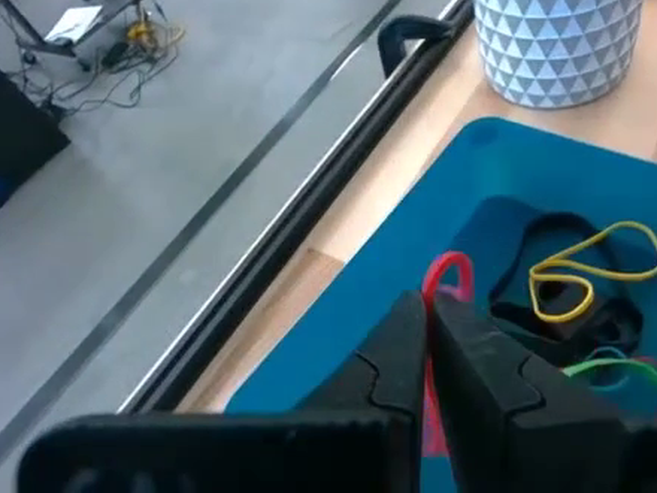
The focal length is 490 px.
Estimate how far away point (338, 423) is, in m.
0.035
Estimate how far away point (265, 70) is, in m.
2.276
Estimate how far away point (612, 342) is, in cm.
26.1
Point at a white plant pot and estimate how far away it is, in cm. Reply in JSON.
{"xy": [560, 6], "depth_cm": 33.5}
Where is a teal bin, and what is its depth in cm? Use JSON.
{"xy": [514, 172], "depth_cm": 34.4}
